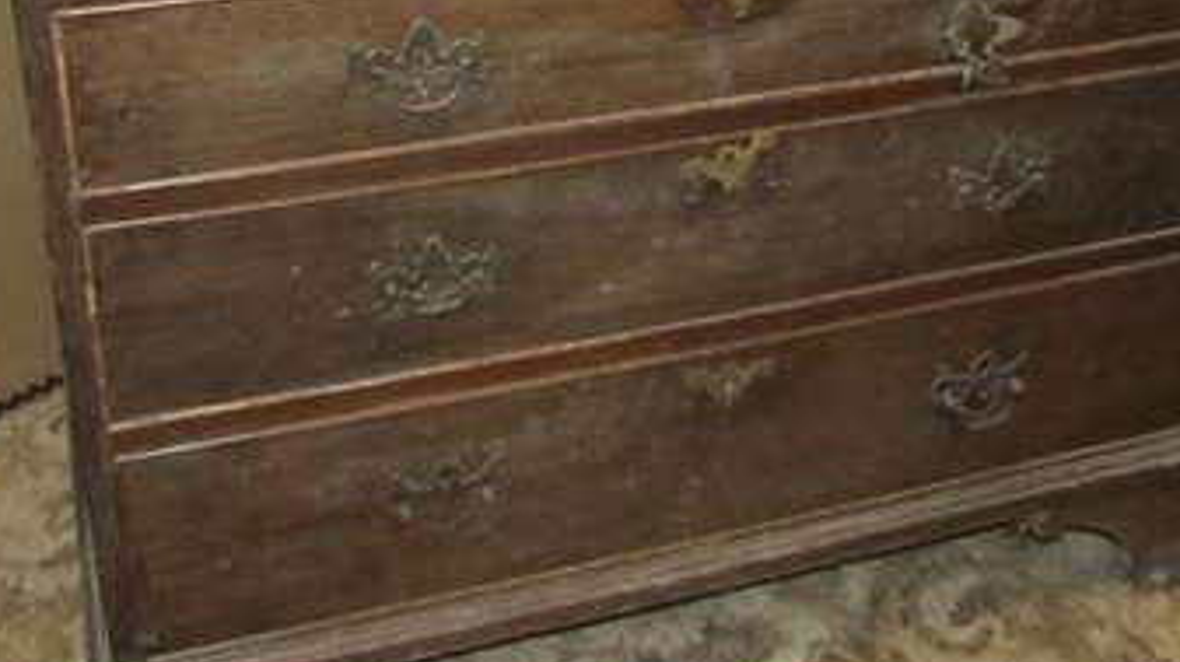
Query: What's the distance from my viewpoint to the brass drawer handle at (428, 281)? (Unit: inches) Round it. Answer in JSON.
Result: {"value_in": 72}
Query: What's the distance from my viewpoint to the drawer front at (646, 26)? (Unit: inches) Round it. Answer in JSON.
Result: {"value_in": 71}
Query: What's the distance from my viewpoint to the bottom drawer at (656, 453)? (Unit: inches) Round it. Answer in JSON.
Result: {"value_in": 77}
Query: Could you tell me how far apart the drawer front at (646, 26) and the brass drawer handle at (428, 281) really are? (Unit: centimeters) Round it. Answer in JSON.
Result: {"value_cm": 24}
